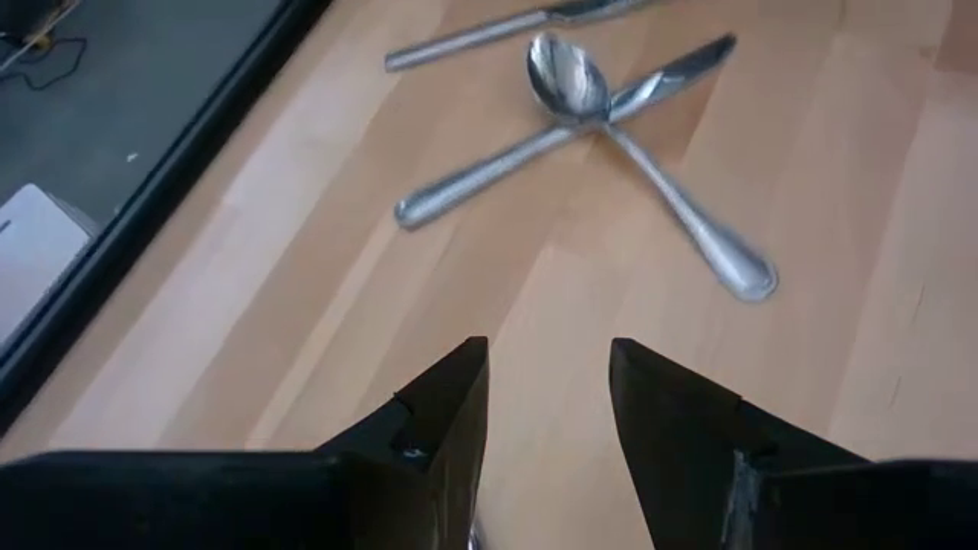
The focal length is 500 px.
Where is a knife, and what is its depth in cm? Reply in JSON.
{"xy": [456, 188], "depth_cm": 27.5}
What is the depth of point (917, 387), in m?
0.19
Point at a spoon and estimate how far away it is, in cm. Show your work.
Position in the image: (569, 81)
Edge pixels: (530, 44), (773, 287)
Apparent size = sqrt((773 - 530)^2 + (287 - 44)^2) = 344 px
Actual size: about 17.5 cm
Depth = focal length * actual size / apparent size = 500 * 17.5 / 344 = 25.4 cm
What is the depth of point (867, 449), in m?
0.18
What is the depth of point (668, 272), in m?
0.23
